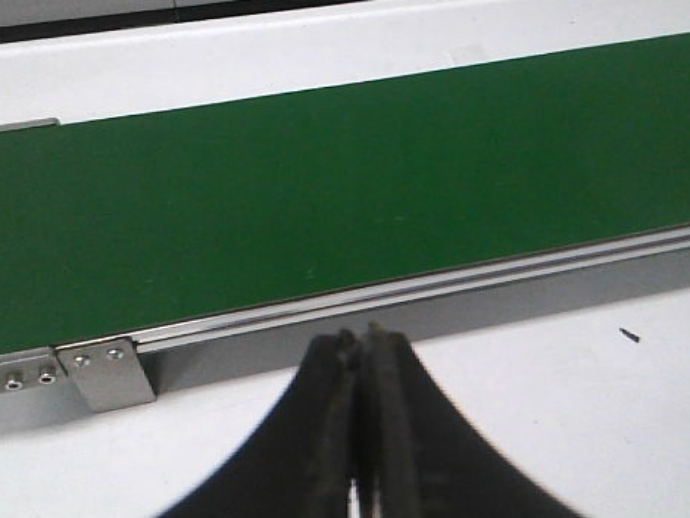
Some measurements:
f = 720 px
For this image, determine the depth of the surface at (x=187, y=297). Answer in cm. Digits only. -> 35.9
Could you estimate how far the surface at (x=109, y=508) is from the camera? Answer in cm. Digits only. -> 37.1
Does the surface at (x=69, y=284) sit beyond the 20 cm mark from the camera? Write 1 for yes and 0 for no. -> 1
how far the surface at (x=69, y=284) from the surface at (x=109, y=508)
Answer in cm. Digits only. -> 11.3
